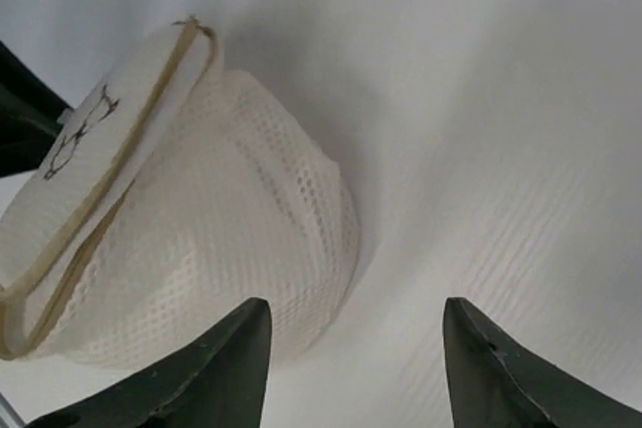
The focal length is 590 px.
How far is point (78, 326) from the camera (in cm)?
24.3
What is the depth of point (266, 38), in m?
0.34
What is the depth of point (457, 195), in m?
0.29
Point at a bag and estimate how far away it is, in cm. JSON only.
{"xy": [181, 198], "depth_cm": 25.2}
